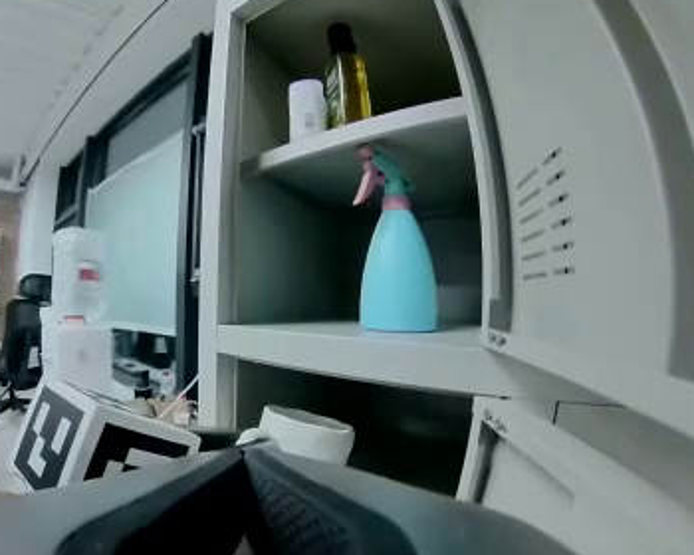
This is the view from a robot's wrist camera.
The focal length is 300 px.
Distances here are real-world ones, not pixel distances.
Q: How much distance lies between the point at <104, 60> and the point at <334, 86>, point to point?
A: 231 centimeters.
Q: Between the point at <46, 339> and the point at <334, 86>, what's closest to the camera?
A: The point at <334, 86>.
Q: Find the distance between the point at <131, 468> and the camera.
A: 10 centimeters.
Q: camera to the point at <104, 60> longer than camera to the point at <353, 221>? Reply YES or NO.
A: YES.
